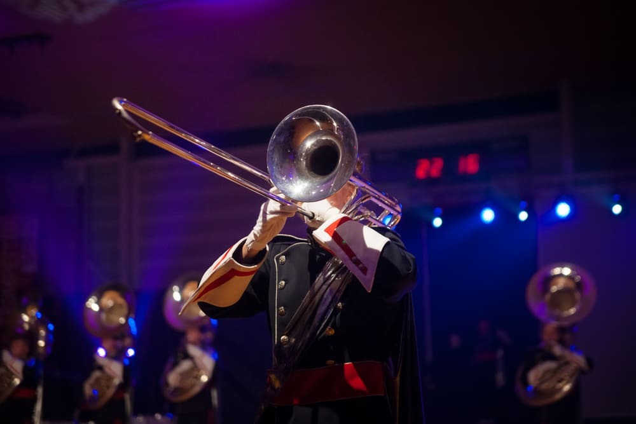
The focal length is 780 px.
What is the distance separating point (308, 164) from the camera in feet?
8.44

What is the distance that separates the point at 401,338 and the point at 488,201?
5842 millimetres

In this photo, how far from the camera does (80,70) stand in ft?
24.6

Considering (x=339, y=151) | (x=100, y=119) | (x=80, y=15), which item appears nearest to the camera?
(x=339, y=151)

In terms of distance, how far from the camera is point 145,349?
29.0ft

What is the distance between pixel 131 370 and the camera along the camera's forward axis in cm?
764

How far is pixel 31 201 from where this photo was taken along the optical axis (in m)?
10.3

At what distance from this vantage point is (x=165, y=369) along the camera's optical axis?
25.2ft

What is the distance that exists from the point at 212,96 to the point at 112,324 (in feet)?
8.50

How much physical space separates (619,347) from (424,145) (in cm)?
293

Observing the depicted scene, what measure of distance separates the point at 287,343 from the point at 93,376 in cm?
551

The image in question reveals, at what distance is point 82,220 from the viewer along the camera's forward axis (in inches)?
399

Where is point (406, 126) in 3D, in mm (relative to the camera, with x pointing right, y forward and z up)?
(1010, 8852, 977)

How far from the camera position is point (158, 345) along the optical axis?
28.9ft

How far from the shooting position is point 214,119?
915cm

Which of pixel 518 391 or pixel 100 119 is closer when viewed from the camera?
pixel 518 391

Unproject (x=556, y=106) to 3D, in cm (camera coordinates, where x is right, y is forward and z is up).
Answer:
(252, 824, 112)

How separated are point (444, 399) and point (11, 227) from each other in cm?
593

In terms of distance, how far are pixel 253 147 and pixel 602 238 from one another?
408 centimetres

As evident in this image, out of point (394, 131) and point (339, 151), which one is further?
point (394, 131)

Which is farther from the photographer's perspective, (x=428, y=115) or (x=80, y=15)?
(x=428, y=115)

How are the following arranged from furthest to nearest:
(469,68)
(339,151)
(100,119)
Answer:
(100,119)
(469,68)
(339,151)

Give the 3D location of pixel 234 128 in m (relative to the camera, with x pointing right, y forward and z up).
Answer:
(-1.02, 9.52, 1.03)
